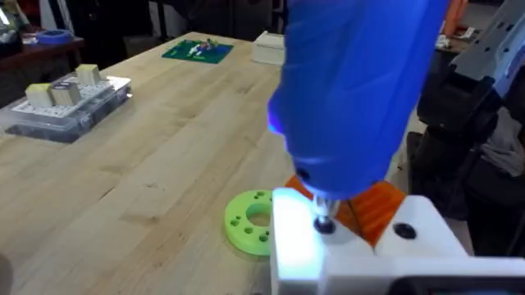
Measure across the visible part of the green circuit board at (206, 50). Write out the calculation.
Physical size ≈ 16.1 cm
Edge pixels: (173, 46), (228, 53)
Size in pixels = √((228 − 173)² + (53 − 46)²) = 55 px
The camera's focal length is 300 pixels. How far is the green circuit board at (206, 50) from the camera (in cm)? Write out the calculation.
Depth = focal length × physical size / size in pixels = 300 × 16.1 / 55 = 87.8 cm
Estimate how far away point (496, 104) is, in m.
0.348
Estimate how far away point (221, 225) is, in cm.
35.9
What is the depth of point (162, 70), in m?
0.719
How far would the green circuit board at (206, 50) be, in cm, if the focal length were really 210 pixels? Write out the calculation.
Depth = focal length × physical size / size in pixels = 210 × 16.1 / 55 = 61.5 cm
